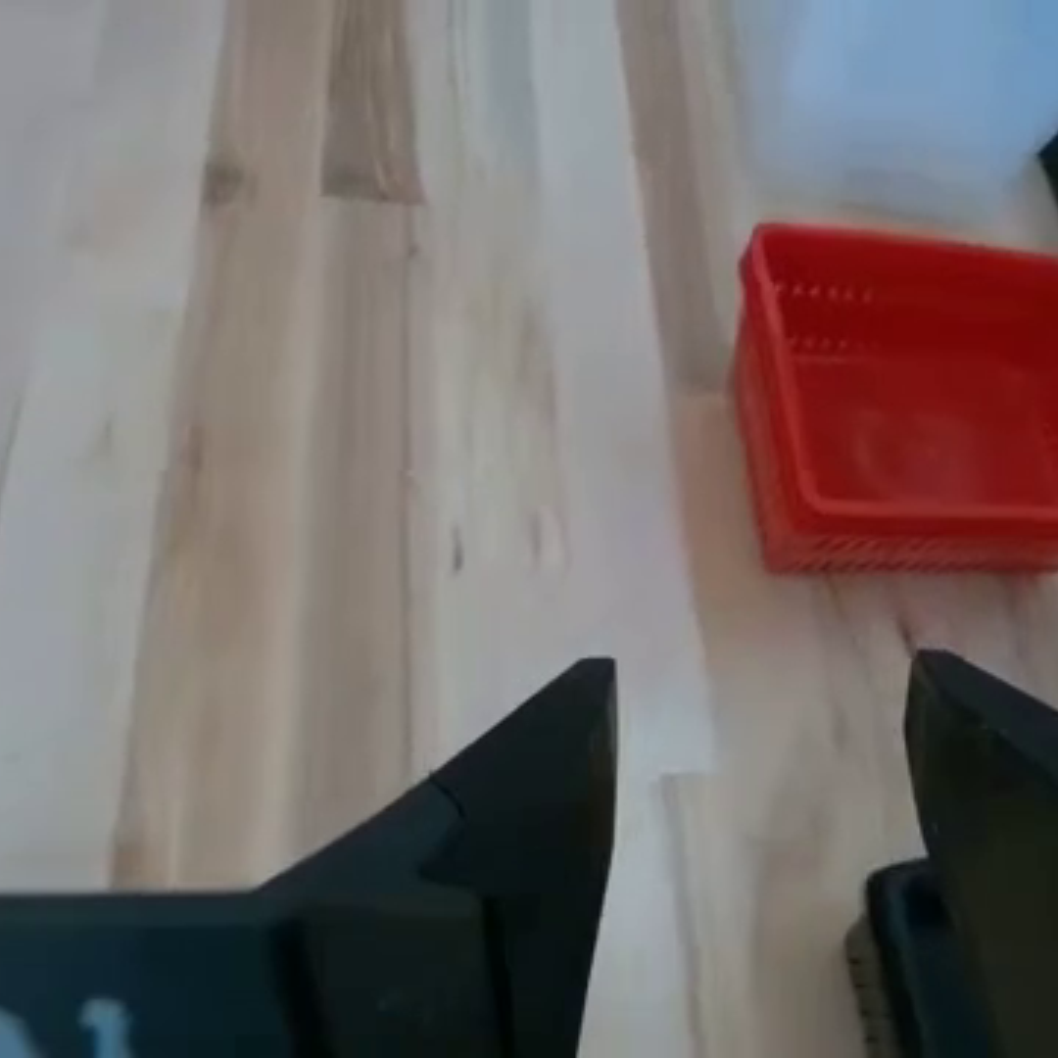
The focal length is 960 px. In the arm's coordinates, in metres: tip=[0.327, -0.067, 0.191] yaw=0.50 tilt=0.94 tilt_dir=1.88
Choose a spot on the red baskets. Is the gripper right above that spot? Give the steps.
Red baskets: pixel (953, 395)
Going straight down, the gripper lands at: (537, 958)
Gap right in the picture ≈ 0.152 m
Gap up in the picture ≈ 0.219 m
Picture right, in the arm's axes = (cos(yaw), sin(yaw)) = (cos(0.50), sin(0.50)) = (0.878, 0.479)
Picture up, in the arm's axes = (-sin(yaw), cos(yaw)) = (-0.479, 0.878)
Move = gap right * picture right + gap up * picture up = 0.152 * (0.878, 0.479) + 0.219 * (-0.479, 0.878) = (0.029, 0.265) m
New position = tip + move = (0.327, -0.067) + (0.029, 0.265) = (0.356, 0.198) m
Distance to move = sqrt(0.029^2 + 0.265^2) = 0.267 m
Lined up (within 0.02 m)? 0.267 >= 0.02, so no
